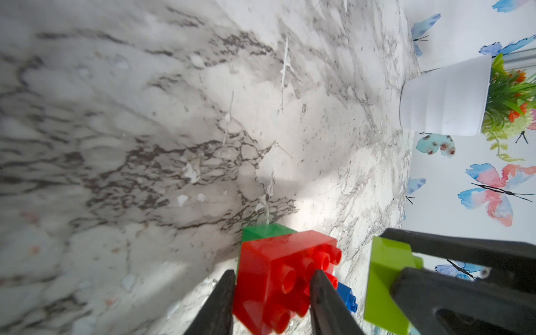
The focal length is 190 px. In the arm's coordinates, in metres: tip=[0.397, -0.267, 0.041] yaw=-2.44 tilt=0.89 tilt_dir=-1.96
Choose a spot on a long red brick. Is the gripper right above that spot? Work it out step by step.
Long red brick: at (279, 260)
Going straight down, the gripper lands at: (270, 277)
Gap right in the image ≈ -0.011 m (as if seen from straight overhead; perspective puts the point's pixel right of the landing spot)
Gap up in the image ≈ 0.018 m
Image right, in the arm's axes = (cos(yaw), sin(yaw)) = (cos(-2.44), sin(-2.44)) = (-0.764, -0.645)
Image up, in the arm's axes = (-sin(yaw), cos(yaw)) = (0.645, -0.764)
Move = gap right × image right + gap up × image up = -0.011 × (-0.764, -0.645) + 0.018 × (0.645, -0.764) = (0.020, -0.007) m
Goal = tip + move = (0.397, -0.267) + (0.020, -0.007) = (0.417, -0.274) m
Distance to move = √(0.020² + (-0.007)²) = 0.021 m
Lined up (within 0.02 m)? 0.021 ≥ 0.02, so no
